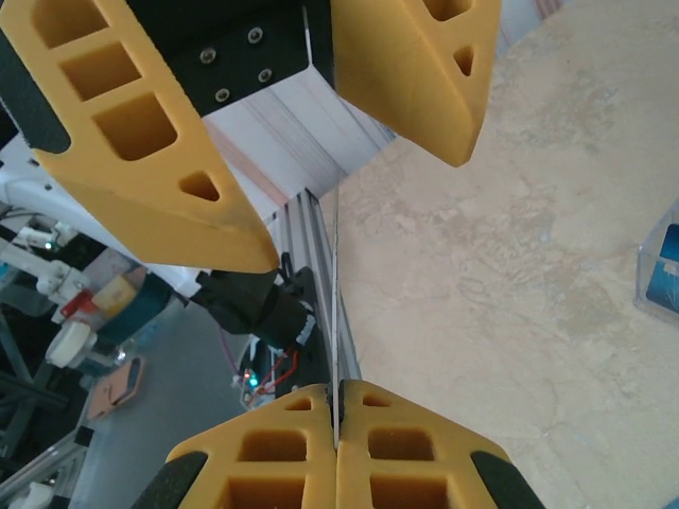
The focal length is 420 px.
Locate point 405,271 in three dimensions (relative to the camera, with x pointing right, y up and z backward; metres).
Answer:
(0.076, -0.022, -0.460)

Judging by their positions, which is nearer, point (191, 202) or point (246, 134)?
point (191, 202)

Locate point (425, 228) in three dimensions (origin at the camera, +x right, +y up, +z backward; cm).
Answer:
(10.2, 2.7, -48.1)

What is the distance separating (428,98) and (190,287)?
364mm

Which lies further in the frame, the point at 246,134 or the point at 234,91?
the point at 246,134

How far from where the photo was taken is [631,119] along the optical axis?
0.39 metres

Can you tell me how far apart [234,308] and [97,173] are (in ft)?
1.19

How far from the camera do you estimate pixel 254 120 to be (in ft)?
2.20

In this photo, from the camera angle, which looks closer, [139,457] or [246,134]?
[139,457]

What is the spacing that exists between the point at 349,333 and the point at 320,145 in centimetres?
37.5

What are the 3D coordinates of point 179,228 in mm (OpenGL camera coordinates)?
(-27, 4, -72)

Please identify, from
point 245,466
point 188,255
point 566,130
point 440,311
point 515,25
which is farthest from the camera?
point 515,25

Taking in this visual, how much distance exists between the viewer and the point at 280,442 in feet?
0.24

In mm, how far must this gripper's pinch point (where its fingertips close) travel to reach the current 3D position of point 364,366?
333

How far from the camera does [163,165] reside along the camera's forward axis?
0.225 ft

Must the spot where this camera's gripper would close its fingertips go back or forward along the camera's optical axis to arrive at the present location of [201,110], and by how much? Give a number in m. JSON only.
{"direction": "forward", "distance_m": 0.041}

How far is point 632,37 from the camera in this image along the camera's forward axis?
1.474 feet

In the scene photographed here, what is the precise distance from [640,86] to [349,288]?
0.36 metres

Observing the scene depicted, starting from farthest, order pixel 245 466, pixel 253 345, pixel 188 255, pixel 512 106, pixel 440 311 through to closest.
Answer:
pixel 253 345, pixel 512 106, pixel 440 311, pixel 188 255, pixel 245 466

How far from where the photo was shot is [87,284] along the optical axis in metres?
0.87

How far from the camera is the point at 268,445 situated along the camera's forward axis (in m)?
0.07

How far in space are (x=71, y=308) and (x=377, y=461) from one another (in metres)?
0.98

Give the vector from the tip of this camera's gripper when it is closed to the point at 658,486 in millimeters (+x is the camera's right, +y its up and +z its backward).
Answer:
(176, -95, -135)

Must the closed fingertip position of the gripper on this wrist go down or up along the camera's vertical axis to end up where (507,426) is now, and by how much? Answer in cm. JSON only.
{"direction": "down", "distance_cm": 9.1}

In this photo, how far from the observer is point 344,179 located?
68.6 cm

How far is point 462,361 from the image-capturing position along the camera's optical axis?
35.1cm

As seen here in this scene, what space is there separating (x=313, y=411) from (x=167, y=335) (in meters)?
0.76
